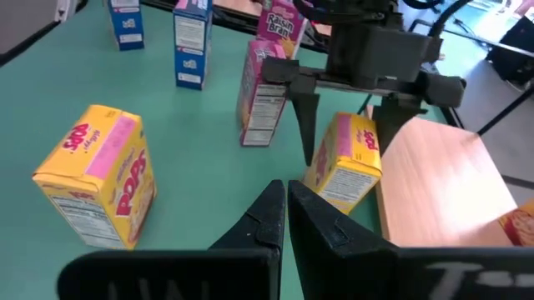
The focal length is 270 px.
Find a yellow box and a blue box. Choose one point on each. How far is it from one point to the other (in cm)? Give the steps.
Yellow box: at (93, 177), depth ≈ 17.2 cm
Blue box: at (192, 12), depth ≈ 34.5 cm
Difference across the image ≈ 19.4 cm
Depth difference = 34.5 − 17.2 = 17.3 cm
Distance = √(difference across the image² + depth difference²) = √(19.4² + 17.3²) = 26.0 cm
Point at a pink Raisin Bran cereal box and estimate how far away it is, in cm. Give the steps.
Position in the image: (282, 23)
Opposite edges: (258, 22), (303, 32)
Size in pixels = √((303 − 258)² + (32 − 22)²) = 46 px
Real size ≈ 7.9 cm
Depth = focal length × real size / size in pixels = 270 × 7.9 / 46 = 46.4 cm
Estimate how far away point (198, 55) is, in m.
0.39
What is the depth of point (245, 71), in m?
0.35
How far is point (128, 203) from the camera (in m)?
0.22
